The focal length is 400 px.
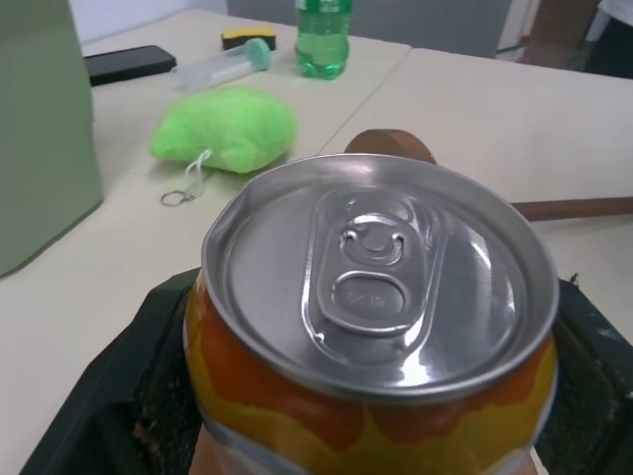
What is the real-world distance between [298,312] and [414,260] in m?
0.021

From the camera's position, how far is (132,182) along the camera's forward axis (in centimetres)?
30.1

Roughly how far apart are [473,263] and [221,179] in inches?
10.33

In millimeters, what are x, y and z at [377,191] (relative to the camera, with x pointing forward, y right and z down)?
(77, 12, -9)

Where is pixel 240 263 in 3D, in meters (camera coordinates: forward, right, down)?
(0.066, -0.013, 0.004)

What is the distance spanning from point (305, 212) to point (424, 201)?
23 millimetres

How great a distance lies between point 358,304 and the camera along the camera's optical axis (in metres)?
0.062

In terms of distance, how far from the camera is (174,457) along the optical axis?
0.208 ft

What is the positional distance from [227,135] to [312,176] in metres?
0.206

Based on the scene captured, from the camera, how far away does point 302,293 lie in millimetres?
63

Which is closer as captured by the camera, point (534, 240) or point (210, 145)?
point (534, 240)

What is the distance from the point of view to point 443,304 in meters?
0.063

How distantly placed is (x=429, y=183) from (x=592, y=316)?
0.036m

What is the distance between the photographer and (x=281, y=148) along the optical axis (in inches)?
11.41

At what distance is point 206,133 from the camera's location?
27.6cm

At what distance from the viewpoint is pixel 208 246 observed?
6.8 centimetres

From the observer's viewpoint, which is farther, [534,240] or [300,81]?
[300,81]

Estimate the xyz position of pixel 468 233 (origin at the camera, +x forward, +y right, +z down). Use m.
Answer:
(0.071, 0.027, -0.001)

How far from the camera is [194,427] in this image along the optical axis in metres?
0.070

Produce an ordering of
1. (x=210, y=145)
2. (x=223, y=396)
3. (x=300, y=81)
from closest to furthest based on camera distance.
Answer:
1. (x=223, y=396)
2. (x=210, y=145)
3. (x=300, y=81)

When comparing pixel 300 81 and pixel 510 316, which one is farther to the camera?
pixel 300 81

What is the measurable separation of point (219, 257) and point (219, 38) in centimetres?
59.5

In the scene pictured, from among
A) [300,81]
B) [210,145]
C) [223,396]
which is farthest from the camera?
[300,81]
